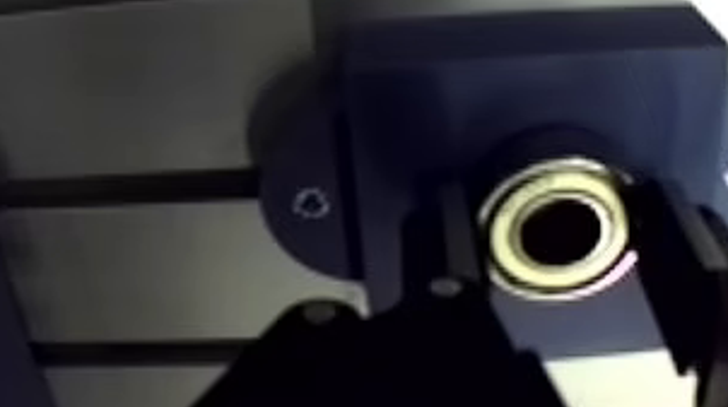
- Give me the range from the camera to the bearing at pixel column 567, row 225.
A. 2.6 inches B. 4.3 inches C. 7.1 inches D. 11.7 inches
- C. 7.1 inches
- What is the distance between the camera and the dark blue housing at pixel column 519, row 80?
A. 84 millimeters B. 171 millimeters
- B. 171 millimeters
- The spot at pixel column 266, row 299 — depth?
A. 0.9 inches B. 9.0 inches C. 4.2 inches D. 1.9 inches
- B. 9.0 inches
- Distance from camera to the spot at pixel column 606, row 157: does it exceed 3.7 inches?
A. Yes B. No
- A. Yes
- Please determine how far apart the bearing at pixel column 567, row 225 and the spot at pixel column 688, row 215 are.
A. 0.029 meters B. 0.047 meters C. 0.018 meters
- A. 0.029 meters
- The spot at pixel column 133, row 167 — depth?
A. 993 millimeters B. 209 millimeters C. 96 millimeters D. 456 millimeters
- B. 209 millimeters
